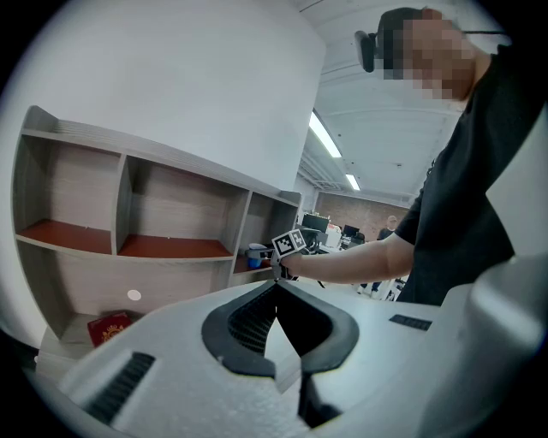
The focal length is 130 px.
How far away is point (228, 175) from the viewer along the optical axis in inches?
16.61

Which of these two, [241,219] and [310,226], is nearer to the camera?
[241,219]

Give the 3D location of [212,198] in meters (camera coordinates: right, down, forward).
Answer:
(-0.211, -0.065, 0.419)

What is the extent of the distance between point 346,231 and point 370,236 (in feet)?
2.875

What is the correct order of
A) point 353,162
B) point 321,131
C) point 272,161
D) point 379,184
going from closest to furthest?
point 272,161, point 321,131, point 353,162, point 379,184

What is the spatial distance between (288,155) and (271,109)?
23.4cm

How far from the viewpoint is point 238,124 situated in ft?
1.322

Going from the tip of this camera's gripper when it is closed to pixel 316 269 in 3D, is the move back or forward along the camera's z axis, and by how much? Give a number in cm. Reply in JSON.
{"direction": "forward", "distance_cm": 23.6}

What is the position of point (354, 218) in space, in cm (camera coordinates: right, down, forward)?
(280.6, 2.9, 405.8)

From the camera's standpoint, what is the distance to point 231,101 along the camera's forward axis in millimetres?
356

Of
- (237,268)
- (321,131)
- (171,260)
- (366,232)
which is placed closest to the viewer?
(171,260)

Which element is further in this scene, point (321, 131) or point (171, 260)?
point (321, 131)

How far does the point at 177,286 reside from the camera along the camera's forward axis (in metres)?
0.378

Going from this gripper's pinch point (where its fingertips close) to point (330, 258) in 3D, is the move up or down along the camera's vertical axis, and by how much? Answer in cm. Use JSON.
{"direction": "down", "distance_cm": 6.3}

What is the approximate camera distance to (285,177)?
0.641m

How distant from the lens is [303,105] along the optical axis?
60.3 centimetres

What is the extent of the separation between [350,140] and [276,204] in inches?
99.03

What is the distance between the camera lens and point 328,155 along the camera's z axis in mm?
2898

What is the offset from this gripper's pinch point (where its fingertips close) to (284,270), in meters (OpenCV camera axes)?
(0.027, 0.122, 0.297)

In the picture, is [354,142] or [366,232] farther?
[366,232]

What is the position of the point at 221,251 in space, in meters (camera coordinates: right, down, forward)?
(-0.166, 0.106, 0.385)

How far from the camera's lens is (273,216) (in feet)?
2.089

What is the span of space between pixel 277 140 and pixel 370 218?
4615 millimetres

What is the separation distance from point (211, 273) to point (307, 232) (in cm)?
70.7

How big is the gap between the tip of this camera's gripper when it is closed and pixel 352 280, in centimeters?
29.7

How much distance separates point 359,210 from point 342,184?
42.58 inches

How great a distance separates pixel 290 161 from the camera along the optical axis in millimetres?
640
